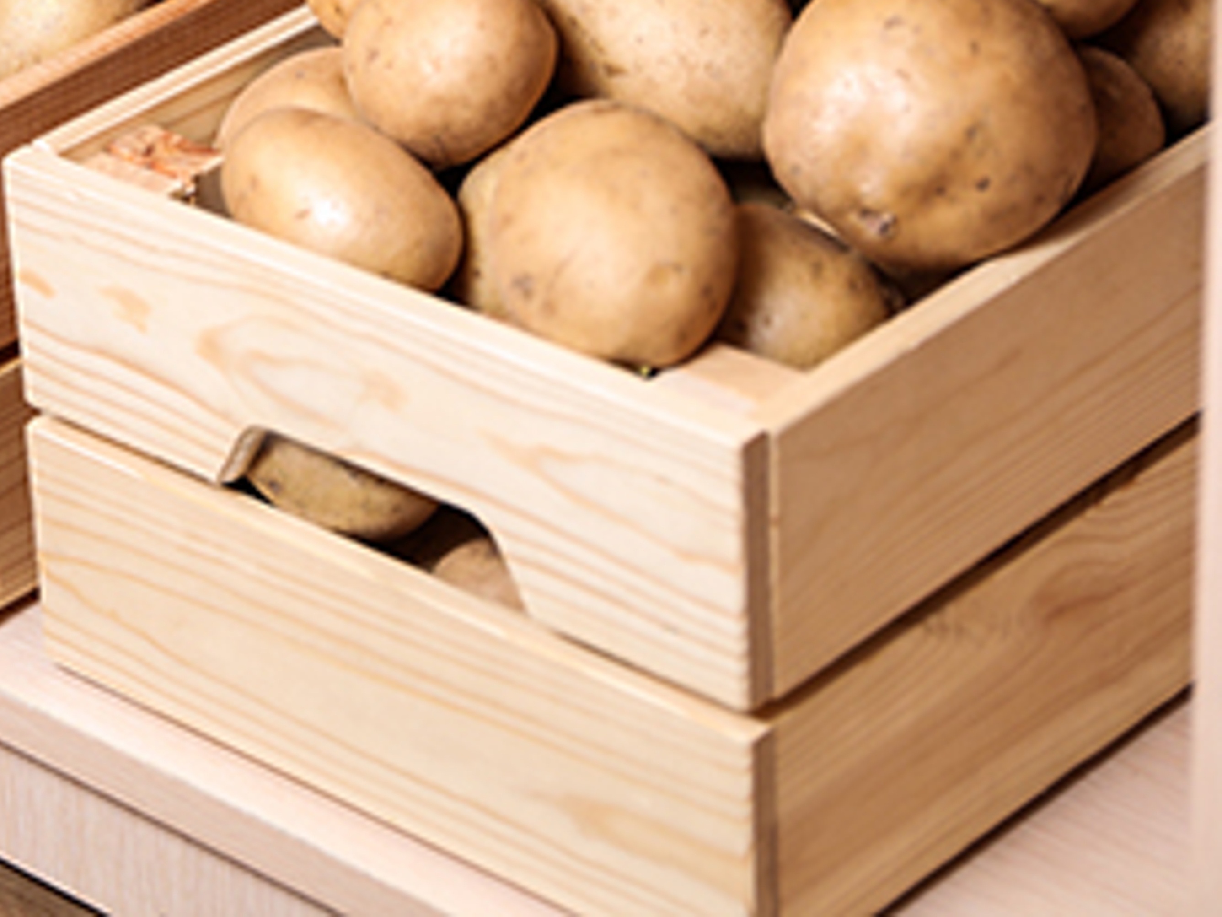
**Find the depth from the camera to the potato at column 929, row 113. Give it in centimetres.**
110.2 centimetres

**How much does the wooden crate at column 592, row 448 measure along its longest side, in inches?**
12.0 inches

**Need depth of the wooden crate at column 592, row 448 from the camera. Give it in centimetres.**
109.8 centimetres

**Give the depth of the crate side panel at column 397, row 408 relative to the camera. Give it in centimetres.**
114.2 centimetres

